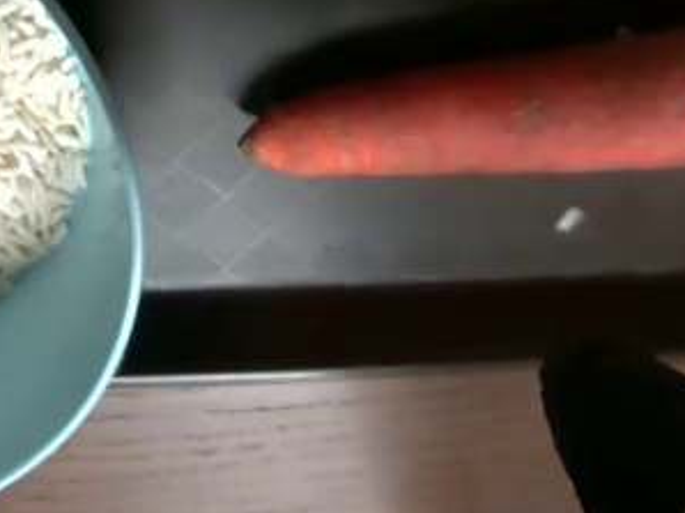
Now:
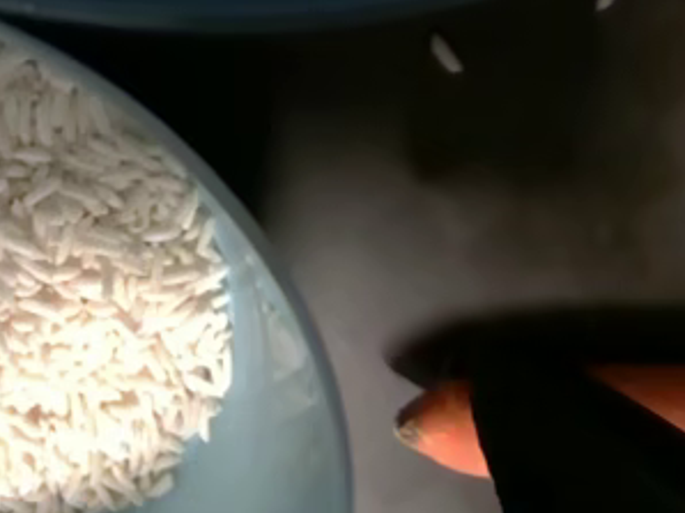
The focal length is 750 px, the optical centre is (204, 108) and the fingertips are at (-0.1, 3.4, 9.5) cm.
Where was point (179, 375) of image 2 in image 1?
[48, 134]
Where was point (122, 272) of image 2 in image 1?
out of view
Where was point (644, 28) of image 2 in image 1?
out of view
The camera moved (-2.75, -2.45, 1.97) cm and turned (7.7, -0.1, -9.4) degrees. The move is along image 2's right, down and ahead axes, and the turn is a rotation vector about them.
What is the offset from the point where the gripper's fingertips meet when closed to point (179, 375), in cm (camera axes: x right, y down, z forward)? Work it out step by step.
Match in image 1: (48, 134)
Lens distortion: small
With the camera's turn undone = (48, 134) rotated by (-7.7, 0.1, 9.4) degrees = (37, 209)
Disparity in y = 209 - 375 = -166 px
Pixels from centre = 209 - 108 = 101 px
Depth = (focal length · move down - pixels from centre · move ahead) / disparity = (750 · (-2.45) - 101 · 1.97) / (-166) = (-1837.5 - 198.97) / (-166) = -2036.47 / (-166) = 12.3 cm
Right of the camera = (x - centre x) · depth / focal length = (179 - 204) · 12.3 / 750 = -0.4 cm
Down from the camera = (y - centre y) · depth / focal length = (375 - 108) · 12.3 / 750 = 4.4 cm
From the fingertips = (right, down, depth) - fingertips = (-0.4, 4.4, 12.3) - (-0.1, 3.4, 9.5) = (-0.3, 1.0, 2.8) cm
Between the fingers? no
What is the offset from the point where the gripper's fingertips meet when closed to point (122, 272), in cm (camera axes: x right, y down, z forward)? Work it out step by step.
Match in image 1: out of view, so can't triangulate
Estimated depth ≈ 11.4 cm
Right of the camera = (x - centre x) · depth / focal length = (122 - 204) · 11.4 / 750 = -1.2 cm
Down from the camera = (y - centre y) · depth / focal length = (272 - 108) · 11.4 / 750 = 2.5 cm
From the fingertips = (right, down, depth) - fingertips = (-1.2, 2.5, 11.4) - (-0.1, 3.4, 9.5) = (-1.1, -0.9, 1.9) cm
Between the fingers? no
